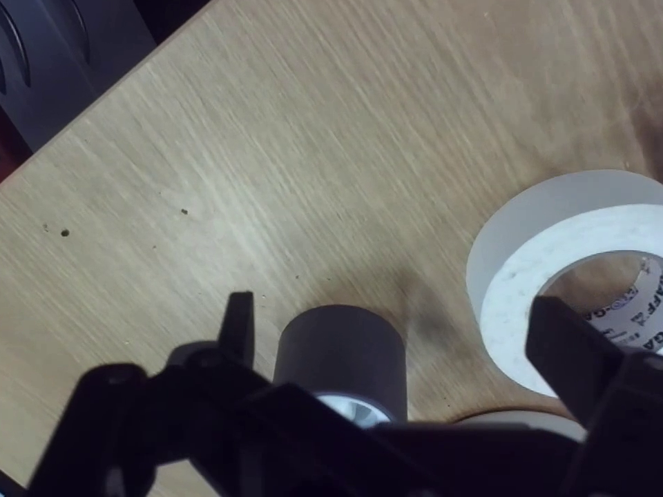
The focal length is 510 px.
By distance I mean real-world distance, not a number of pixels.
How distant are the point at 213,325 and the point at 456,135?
0.222 metres

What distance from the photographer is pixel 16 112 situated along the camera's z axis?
1.928ft

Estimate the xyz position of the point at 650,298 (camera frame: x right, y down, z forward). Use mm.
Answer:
(192, 30, 320)

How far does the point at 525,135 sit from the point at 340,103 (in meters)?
0.108

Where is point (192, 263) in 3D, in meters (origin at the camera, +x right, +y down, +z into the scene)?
(-0.100, 0.011, 0.358)

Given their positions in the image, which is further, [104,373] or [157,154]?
[157,154]

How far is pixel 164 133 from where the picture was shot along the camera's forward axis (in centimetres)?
31.3

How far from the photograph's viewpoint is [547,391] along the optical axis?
323mm

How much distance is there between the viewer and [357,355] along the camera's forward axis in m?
0.333

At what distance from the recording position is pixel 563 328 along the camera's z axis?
0.473ft

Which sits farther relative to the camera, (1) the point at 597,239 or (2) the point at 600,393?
(1) the point at 597,239

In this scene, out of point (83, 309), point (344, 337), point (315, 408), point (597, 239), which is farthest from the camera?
point (83, 309)

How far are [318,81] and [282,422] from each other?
24.1cm

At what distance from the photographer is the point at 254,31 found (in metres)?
0.282

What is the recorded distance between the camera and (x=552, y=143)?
30.1cm

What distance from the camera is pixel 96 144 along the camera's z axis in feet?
1.052

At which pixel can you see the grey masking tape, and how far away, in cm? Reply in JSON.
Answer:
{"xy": [342, 353], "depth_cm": 33.2}
